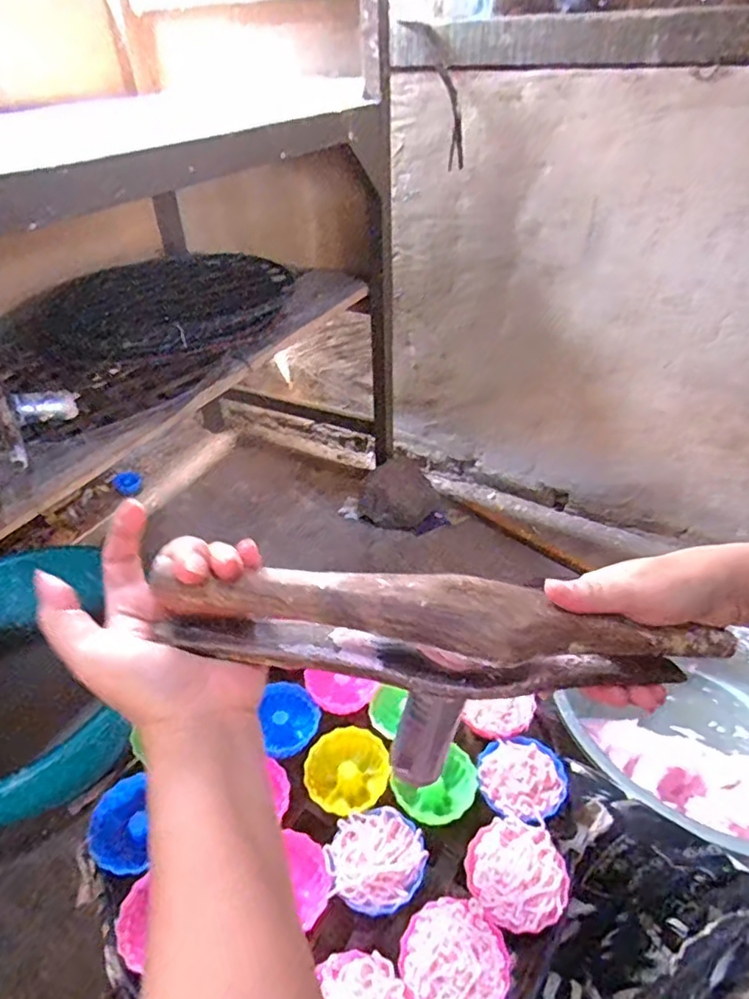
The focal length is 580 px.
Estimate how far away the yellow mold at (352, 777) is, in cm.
43.5
